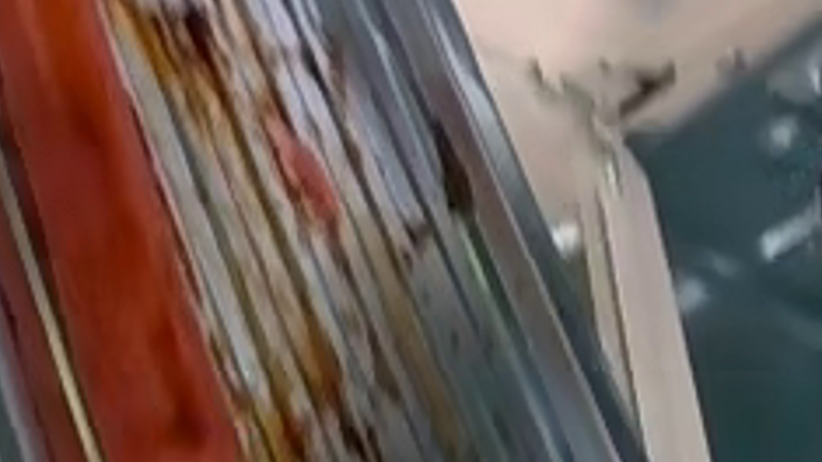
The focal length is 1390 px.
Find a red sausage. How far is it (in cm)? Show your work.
Pixel: (103, 222)
Endpoints: (33, 221), (160, 182)
Span in pixels = √((160 - 33)² + (221 - 182)²) = 133 px
True span ≈ 2.0 cm
Distance = focal length × true span / span in pixels = 1390 × 2.0 / 133 = 20.9 cm
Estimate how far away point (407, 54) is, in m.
0.297
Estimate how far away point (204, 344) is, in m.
0.212
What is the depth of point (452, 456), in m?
0.255
